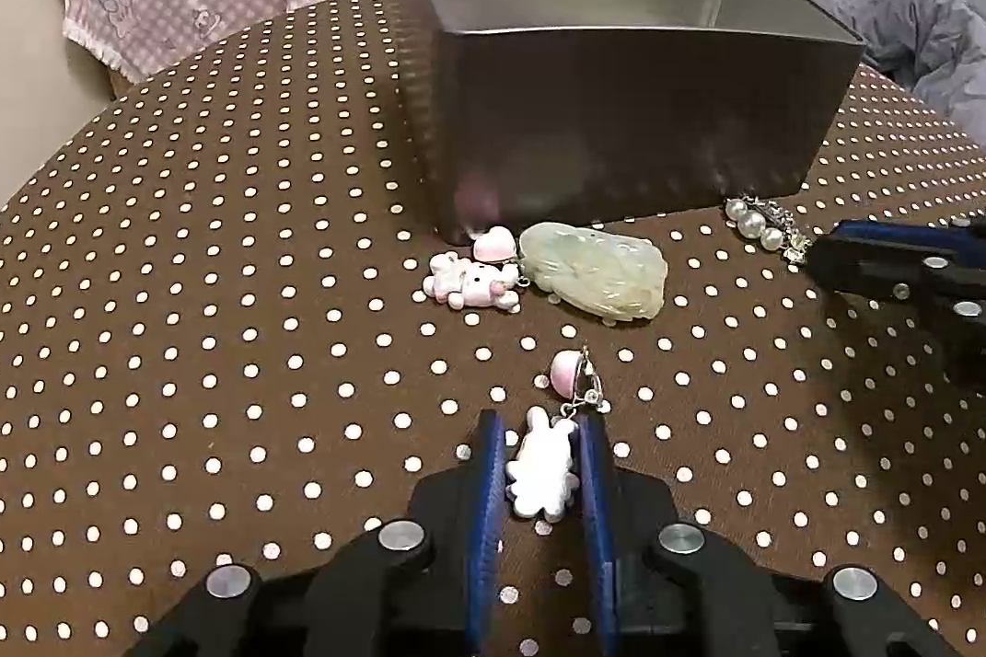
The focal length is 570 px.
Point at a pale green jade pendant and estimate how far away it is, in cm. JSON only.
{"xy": [597, 270], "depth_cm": 15.5}
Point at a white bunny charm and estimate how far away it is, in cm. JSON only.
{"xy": [539, 472], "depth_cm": 12.0}
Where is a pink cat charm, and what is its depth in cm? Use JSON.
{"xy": [470, 277], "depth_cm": 14.9}
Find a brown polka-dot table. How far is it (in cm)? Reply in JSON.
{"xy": [171, 364], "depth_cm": 12.6}
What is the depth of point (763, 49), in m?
0.143
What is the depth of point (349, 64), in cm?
22.8
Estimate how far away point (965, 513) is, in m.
0.123
